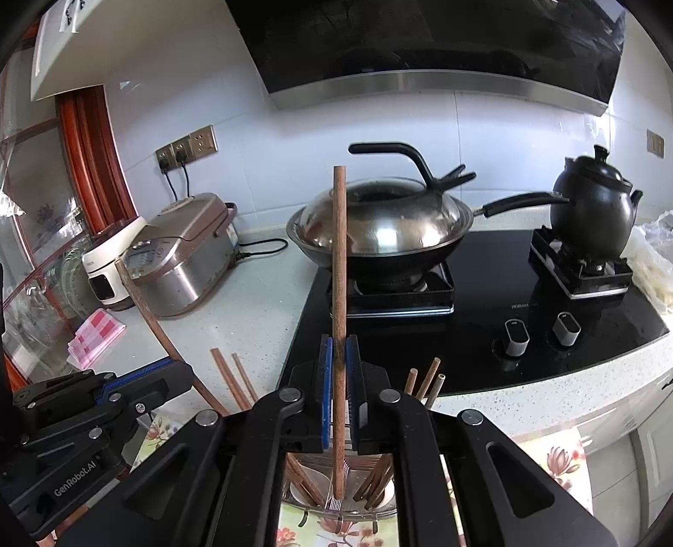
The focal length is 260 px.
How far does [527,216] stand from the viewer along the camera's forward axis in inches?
24.87

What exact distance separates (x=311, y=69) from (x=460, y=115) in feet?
1.28

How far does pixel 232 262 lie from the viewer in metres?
0.68

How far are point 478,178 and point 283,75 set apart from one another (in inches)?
22.36

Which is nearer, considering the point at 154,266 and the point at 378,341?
the point at 378,341

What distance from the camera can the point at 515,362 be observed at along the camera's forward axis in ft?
0.98

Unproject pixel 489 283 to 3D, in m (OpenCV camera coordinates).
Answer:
(0.300, 0.017, 0.456)

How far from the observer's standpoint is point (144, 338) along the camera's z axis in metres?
0.51

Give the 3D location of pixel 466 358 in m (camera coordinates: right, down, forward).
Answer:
(0.187, 0.122, 0.333)

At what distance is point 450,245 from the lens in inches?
13.19

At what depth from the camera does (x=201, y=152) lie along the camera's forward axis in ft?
2.26

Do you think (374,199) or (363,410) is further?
(374,199)

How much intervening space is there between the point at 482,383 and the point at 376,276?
0.22 m

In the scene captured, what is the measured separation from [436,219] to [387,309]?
170 mm

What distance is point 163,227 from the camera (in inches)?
20.02

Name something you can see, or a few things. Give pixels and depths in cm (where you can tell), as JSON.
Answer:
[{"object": "speckled white countertop", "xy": [249, 305], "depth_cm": 55.1}, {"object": "lidded steel wok", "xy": [378, 227], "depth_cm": 34.9}, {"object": "wire-mesh metal utensil holder", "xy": [335, 511]}, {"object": "floral-patterned cloth", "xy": [557, 458]}]

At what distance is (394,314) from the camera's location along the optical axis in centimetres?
43.3

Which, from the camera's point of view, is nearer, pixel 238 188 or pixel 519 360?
pixel 519 360
